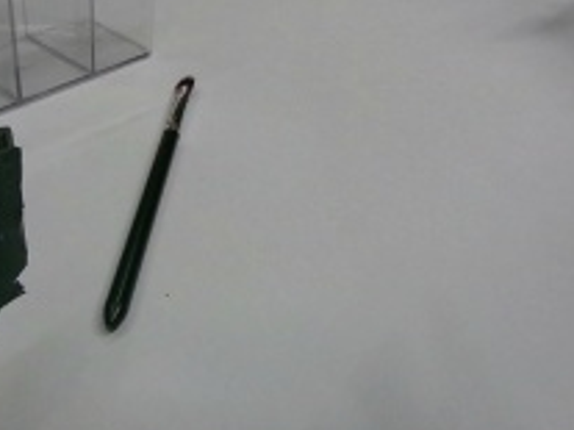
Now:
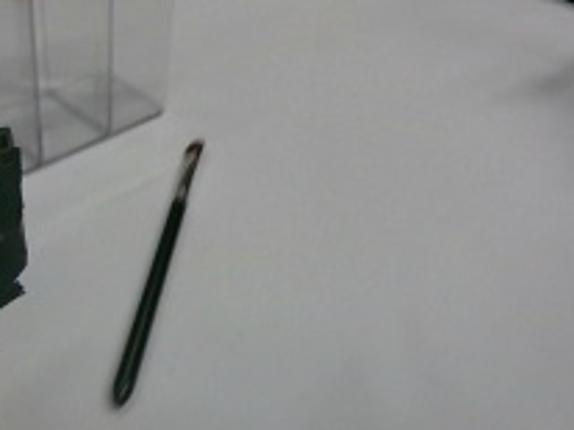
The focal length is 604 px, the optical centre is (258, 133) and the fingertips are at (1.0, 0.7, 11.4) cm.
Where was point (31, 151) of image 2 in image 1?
[10, 90]
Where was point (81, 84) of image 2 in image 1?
[62, 30]
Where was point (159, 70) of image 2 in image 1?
[144, 16]
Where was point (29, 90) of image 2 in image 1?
[6, 34]
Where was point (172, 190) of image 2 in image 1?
[163, 121]
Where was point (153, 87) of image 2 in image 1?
[139, 32]
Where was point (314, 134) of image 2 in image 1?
[310, 72]
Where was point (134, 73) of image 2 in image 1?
[118, 19]
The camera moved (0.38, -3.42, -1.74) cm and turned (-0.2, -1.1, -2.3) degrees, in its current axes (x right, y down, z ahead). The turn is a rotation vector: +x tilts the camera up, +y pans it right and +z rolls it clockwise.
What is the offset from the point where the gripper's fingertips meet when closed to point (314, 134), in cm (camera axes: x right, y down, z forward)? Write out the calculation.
Match in image 1: (310, 72)
Lens distortion: small
Corrected for the turn = (310, 72) rotated by (0.2, 1.1, 2.3) degrees = (324, 72)
Parallax in y = 72 − 134 = -62 px
Pixels from centre = 72 − 133 = -61 px
Depth = (focal length × move down − pixels from centre × move ahead) ÷ parallax = (604 × (-3.42) − (-61) × (-1.74)) ÷ (-62) = (-2065.68 − 106.14) ÷ (-62) = -2171.82 ÷ (-62) = 35.0 cm
Right of the camera = (x − centre x) × depth ÷ focal length = (314 − 258) × 35.0 ÷ 604 = 3.2 cm
Down from the camera = (y − centre y) × depth ÷ focal length = (134 − 133) × 35.0 ÷ 604 = 0.1 cm
Offset = (right, down, depth) − fingertips = (3.2, 0.1, 35.0) − (1.0, 0.7, 11.4) = (2.2, -0.6, 23.6) cm
Is that point where the fingertips would close? no
